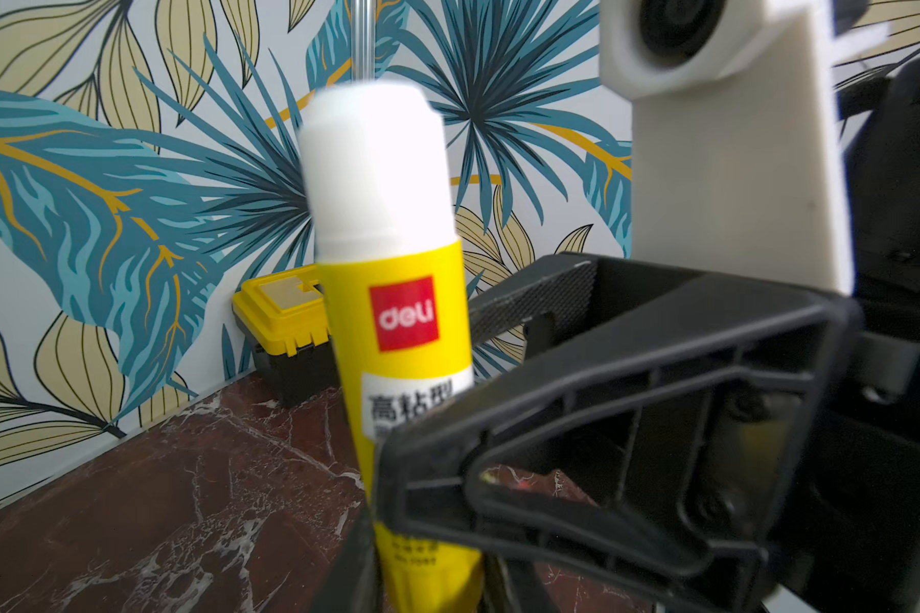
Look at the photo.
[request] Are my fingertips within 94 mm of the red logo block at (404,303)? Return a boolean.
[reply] true
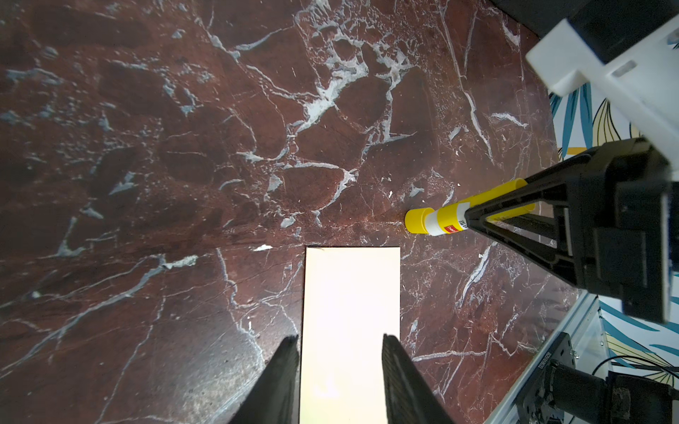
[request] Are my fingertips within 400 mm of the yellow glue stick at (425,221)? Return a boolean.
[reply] true
